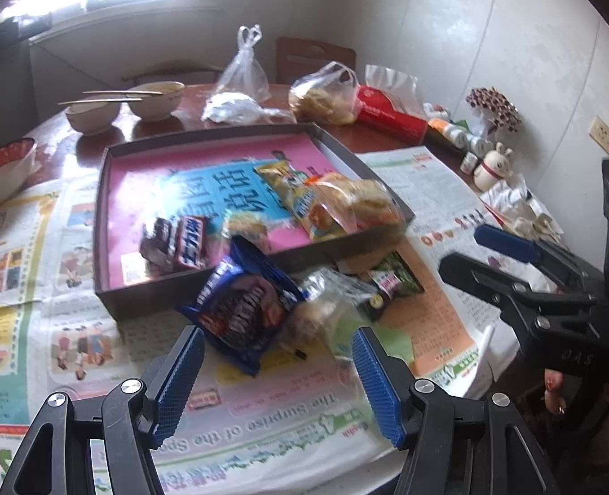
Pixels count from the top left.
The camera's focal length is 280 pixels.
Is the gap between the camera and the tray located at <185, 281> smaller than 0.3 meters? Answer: Yep
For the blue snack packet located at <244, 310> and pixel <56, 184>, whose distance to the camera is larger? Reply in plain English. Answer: Pixel <56, 184> is deeper.
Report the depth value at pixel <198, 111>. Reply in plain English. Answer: I'd estimate 0.479 meters.
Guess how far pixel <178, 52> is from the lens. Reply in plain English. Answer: It's 0.952 meters away.
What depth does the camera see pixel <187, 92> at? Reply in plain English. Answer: Around 0.566 meters.
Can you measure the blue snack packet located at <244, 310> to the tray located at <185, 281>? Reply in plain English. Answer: I'd say 0.047 meters.
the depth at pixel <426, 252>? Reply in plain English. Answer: Around 0.312 meters.
